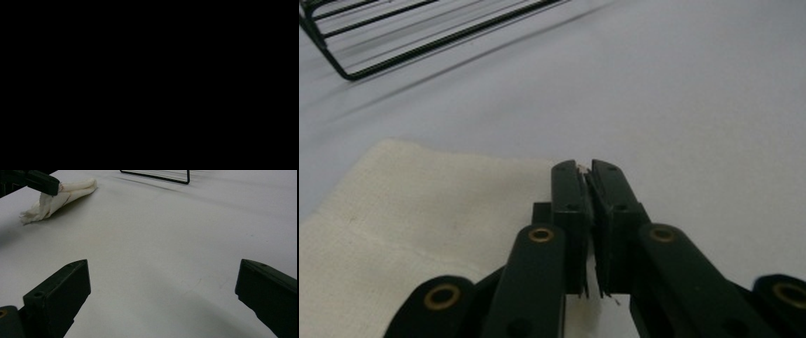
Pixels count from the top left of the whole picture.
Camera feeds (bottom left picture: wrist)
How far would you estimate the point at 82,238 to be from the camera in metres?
0.237

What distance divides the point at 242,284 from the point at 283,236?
0.401ft

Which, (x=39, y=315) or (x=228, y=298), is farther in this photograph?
(x=228, y=298)

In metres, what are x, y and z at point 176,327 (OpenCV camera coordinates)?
(0.024, 0.061, 0.127)

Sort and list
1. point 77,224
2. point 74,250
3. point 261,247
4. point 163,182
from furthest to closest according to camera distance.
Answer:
point 163,182 → point 77,224 → point 74,250 → point 261,247

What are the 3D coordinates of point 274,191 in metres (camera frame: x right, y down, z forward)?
(0.175, -0.087, 0.209)

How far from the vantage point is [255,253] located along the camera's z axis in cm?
15.4

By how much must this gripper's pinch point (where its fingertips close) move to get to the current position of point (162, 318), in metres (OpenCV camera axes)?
(0.004, 0.049, 0.021)

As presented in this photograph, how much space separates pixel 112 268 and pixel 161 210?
0.395ft

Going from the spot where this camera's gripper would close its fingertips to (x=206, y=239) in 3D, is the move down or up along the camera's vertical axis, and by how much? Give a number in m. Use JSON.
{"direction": "up", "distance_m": 0.026}

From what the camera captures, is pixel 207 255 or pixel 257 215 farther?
pixel 257 215

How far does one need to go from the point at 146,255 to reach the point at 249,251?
11.1cm

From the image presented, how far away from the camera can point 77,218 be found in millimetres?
281

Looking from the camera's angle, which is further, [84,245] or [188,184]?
[188,184]

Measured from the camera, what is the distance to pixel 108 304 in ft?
0.505

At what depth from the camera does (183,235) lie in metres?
0.193

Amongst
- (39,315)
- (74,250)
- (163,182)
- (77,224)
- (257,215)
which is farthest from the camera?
(163,182)

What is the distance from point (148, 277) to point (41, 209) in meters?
0.262

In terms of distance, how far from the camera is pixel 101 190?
1.111 feet

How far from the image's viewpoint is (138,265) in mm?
178

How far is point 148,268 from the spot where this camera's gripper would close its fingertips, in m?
0.060

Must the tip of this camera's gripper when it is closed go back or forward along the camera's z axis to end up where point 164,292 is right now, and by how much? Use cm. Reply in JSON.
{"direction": "forward", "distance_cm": 3.7}

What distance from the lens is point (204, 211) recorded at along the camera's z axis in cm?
21.4

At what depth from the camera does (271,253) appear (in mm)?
151

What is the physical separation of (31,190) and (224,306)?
56.8 cm

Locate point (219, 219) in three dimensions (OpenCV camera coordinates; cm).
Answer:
(9.3, -4.6, 19.7)
